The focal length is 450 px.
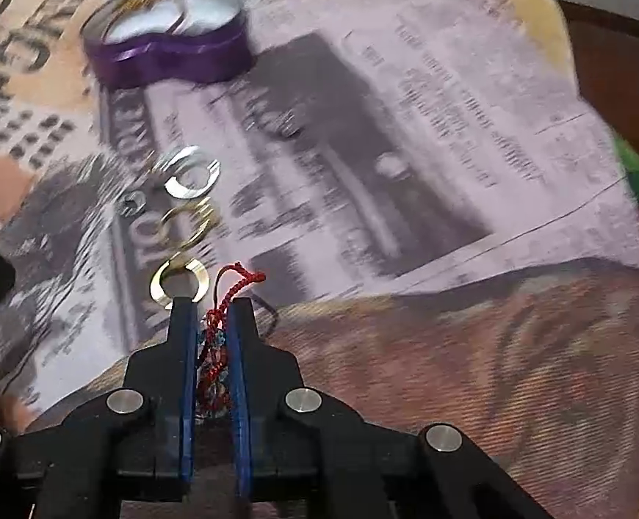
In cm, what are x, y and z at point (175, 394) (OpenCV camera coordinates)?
(-2.6, 2.6, 8.0)

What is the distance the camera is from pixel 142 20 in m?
0.233

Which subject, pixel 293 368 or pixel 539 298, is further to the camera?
pixel 539 298

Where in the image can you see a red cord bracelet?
[218,311]

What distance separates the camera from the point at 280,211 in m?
0.173

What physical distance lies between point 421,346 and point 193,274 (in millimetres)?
82

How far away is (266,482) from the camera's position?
0.224 ft

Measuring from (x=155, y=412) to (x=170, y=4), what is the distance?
25.8 centimetres

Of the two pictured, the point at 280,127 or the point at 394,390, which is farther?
the point at 280,127

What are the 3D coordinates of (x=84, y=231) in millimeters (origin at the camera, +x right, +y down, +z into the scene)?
(-93, -10, 165)

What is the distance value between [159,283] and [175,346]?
2.64 inches

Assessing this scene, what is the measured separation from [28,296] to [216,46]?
0.514 ft

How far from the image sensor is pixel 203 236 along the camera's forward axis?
0.168m

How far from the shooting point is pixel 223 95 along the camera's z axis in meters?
0.222

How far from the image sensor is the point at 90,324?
5.53 inches

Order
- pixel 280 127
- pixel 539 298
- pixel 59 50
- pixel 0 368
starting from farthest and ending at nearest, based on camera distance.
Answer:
1. pixel 59 50
2. pixel 280 127
3. pixel 539 298
4. pixel 0 368

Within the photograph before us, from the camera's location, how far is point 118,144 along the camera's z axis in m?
0.198

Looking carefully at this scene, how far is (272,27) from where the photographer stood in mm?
260
